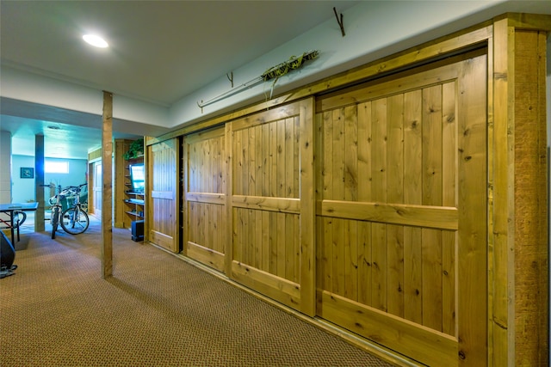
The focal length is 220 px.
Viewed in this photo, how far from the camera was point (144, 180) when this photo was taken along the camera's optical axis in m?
4.74

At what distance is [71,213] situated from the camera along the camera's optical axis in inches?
232

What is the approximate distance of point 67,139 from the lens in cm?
630

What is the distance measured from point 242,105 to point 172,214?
2481 mm

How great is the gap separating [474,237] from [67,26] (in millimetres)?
3241

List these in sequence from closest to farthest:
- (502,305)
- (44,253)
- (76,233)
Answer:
1. (502,305)
2. (44,253)
3. (76,233)

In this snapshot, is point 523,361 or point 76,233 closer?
point 523,361

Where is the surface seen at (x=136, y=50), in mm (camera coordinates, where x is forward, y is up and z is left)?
(2100, 1252, 1304)

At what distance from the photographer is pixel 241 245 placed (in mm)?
2744

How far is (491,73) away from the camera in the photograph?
1.22 m

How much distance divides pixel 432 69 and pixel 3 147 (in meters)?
8.31

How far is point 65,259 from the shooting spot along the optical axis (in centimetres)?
361

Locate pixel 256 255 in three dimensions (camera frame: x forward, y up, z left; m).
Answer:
(2.57, -0.83, 0.21)

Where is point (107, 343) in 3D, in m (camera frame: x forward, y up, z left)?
(1.72, -1.23, 1.29)

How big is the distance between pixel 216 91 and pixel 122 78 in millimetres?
1102

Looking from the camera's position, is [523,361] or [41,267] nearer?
[523,361]

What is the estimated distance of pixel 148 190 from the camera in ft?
15.2

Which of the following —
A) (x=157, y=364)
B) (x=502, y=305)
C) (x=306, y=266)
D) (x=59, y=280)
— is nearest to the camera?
(x=502, y=305)

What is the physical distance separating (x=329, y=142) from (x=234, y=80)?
1.36 m

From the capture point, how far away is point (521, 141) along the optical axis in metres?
1.20

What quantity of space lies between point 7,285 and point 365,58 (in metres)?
4.45

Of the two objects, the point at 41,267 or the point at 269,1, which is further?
the point at 41,267

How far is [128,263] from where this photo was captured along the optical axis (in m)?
3.44
